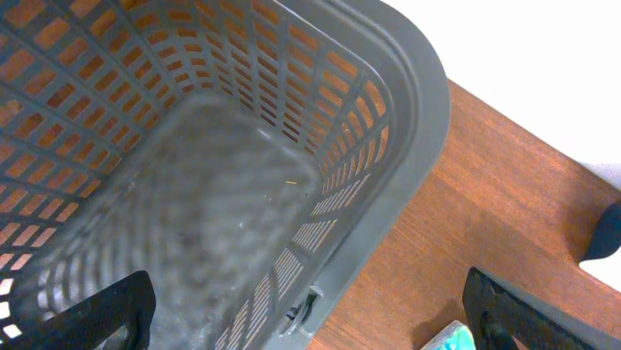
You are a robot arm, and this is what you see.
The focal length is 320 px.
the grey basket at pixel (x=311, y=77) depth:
26 centimeters
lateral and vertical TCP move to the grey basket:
right by 0 centimeters, up by 3 centimeters
